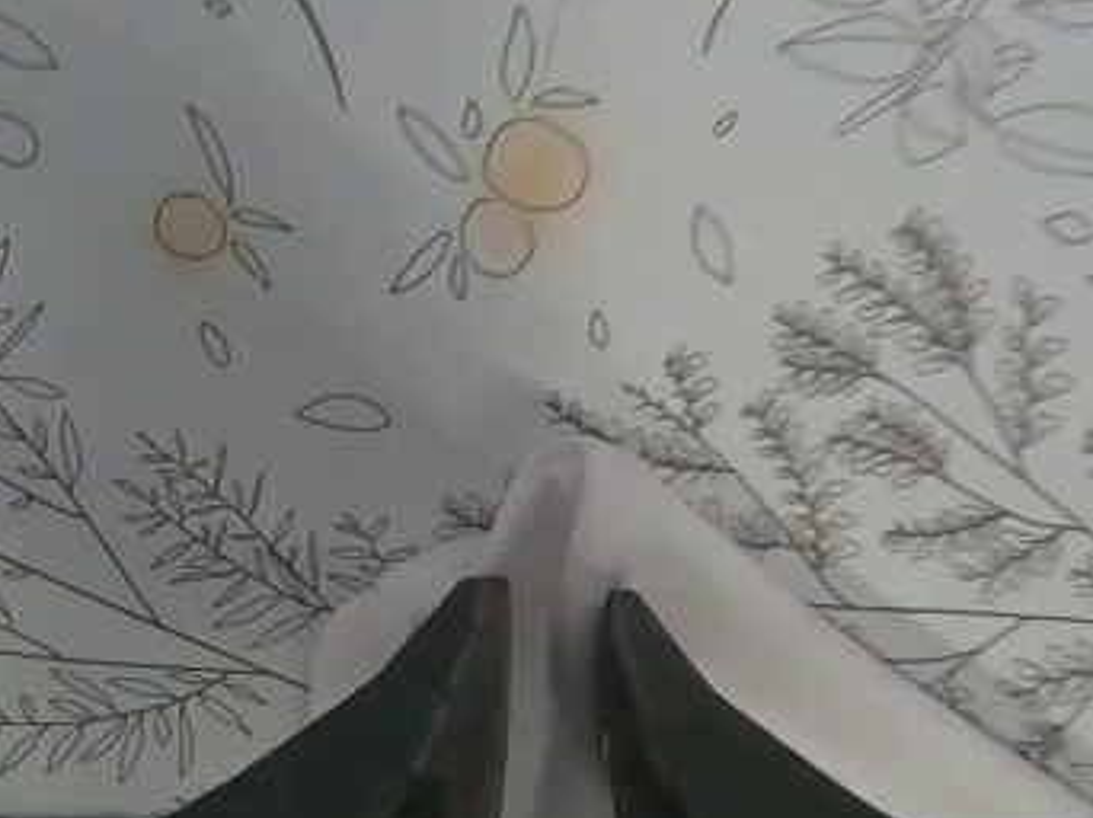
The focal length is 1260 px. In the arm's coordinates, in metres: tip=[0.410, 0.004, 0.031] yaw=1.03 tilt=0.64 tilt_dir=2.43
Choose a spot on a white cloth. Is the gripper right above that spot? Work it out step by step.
White cloth: at (589, 525)
Where the gripper would land: (535, 574)
Offset right in the image ≈ 0.008 m
Offset up in the image ≈ 0.007 m
Image right, in the arm's axes = (cos(yaw), sin(yaw)) = (cos(1.03), sin(1.03)) = (0.515, 0.857)
Image up, in the arm's axes = (-sin(yaw), cos(yaw)) = (-0.857, 0.515)
Move = offset right × image right + offset up × image up = 0.008 × (0.515, 0.857) + 0.007 × (-0.857, 0.515) = (-0.002, 0.010) m
New position = tip + move = (0.410, 0.004) + (-0.002, 0.010) = (0.408, 0.014) m
Length of the move = √((-0.002)² + 0.010²) = 0.010 m
Lined up (within 0.02 m)? 0.010 < 0.02, so yes
